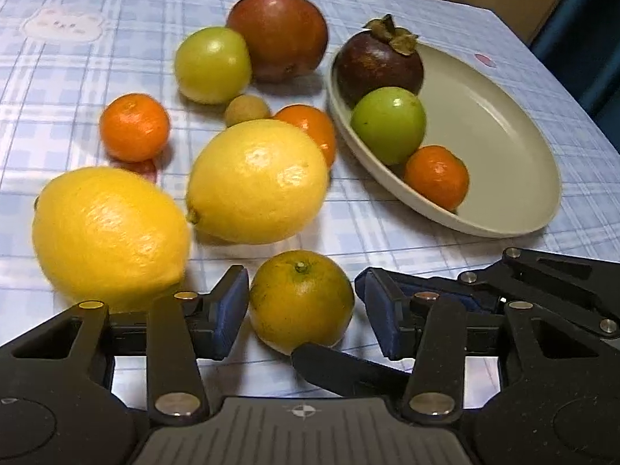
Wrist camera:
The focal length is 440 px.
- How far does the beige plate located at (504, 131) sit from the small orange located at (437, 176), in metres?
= 0.155
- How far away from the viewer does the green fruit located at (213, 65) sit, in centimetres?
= 23.5
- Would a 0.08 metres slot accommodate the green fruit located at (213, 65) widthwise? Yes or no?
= Yes.
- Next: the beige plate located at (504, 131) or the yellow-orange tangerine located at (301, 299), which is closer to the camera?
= yellow-orange tangerine
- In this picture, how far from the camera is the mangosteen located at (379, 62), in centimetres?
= 27.3
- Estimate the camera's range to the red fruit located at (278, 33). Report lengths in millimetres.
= 262
